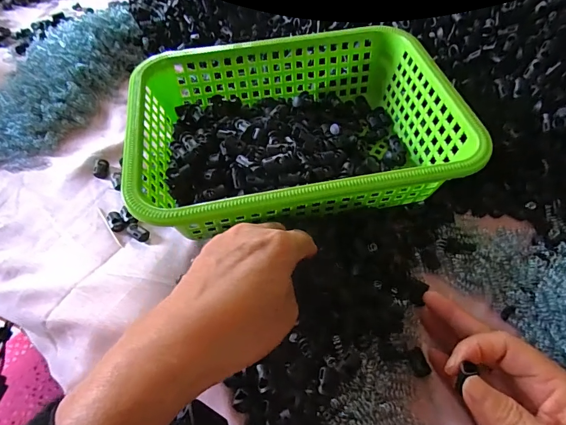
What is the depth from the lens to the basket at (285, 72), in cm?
36.6
